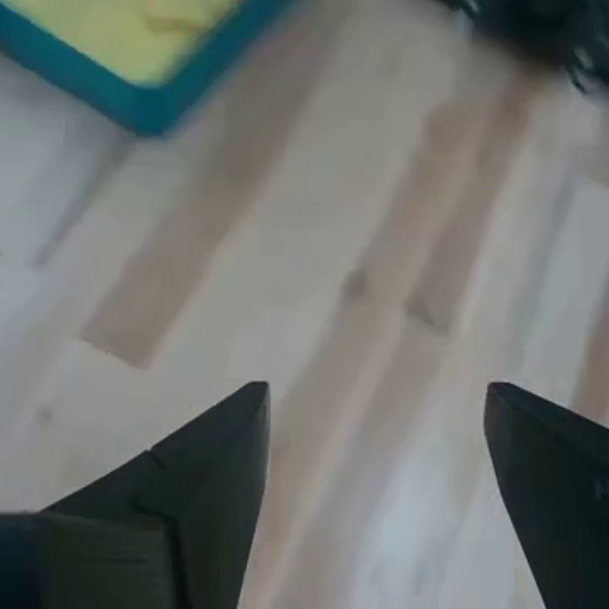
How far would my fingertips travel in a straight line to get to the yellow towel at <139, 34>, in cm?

I estimate 41.2 cm.

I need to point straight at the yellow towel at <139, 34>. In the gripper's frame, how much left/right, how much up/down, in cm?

It's 15.4 cm to the left and 10.6 cm up in the gripper's frame.

